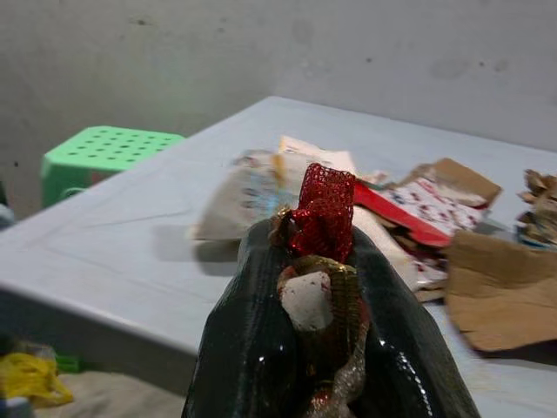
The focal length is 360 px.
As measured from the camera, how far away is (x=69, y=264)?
8.68 inches

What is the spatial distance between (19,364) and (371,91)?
107.2cm

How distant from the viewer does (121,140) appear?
81.6 cm

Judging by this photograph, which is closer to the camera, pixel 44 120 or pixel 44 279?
pixel 44 279

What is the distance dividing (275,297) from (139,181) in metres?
0.31

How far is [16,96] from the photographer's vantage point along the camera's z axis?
1.00m

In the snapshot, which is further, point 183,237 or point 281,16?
point 281,16

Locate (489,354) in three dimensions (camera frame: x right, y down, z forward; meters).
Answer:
(0.126, 0.088, 0.213)

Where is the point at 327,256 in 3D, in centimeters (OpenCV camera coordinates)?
(0.9, 0.9, 7.0)

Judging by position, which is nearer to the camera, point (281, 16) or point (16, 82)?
point (281, 16)

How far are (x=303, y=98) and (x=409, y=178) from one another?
0.56 meters

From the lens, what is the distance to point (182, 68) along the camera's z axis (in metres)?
0.89

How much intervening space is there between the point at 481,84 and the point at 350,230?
3.178 ft

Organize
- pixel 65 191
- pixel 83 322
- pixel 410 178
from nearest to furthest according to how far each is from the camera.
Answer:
1. pixel 83 322
2. pixel 410 178
3. pixel 65 191

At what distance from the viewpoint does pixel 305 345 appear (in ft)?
0.20

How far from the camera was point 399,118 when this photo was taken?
2.881 ft

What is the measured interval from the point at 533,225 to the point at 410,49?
2.212ft

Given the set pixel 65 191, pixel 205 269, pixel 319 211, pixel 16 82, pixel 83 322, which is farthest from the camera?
pixel 16 82

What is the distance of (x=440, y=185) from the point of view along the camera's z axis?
0.37 meters

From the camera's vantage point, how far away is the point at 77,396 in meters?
0.87

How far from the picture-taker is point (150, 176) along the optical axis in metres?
0.35

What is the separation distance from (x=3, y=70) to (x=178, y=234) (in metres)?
1.07

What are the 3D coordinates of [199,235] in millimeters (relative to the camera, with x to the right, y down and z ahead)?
(-53, 17, 230)
